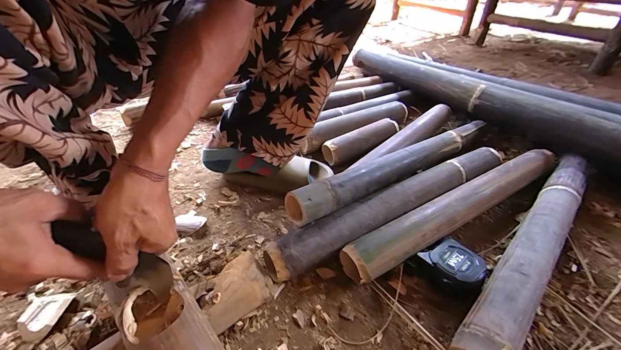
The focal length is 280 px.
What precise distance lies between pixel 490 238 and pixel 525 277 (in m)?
0.136

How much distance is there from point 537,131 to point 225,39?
72.8 cm

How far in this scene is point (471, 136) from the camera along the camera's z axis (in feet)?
2.213

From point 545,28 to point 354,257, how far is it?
152.7 cm

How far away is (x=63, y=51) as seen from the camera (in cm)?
22.0

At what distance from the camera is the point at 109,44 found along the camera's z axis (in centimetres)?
32.9

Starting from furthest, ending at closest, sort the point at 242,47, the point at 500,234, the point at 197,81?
the point at 500,234 → the point at 242,47 → the point at 197,81

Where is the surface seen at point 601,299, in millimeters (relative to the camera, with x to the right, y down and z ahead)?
(425, 182, 401)

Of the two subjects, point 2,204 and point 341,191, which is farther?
point 341,191

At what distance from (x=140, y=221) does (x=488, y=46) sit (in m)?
1.805

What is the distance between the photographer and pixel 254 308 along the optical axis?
0.371 metres

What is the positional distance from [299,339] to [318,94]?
375mm

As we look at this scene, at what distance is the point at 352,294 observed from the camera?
40.3cm

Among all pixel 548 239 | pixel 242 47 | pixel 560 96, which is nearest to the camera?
pixel 242 47

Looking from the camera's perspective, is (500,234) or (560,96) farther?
(560,96)

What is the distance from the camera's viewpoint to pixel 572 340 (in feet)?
1.170

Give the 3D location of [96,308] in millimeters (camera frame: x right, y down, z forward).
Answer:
(-284, 177, 365)

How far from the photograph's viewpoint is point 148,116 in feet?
0.872

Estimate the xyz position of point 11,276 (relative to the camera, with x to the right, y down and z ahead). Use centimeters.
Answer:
(-22.0, 7.5, 20.2)

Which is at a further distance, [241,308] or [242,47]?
[241,308]

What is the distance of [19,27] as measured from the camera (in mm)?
181

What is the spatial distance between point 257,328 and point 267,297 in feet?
0.127

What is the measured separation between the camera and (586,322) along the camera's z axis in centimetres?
37.7
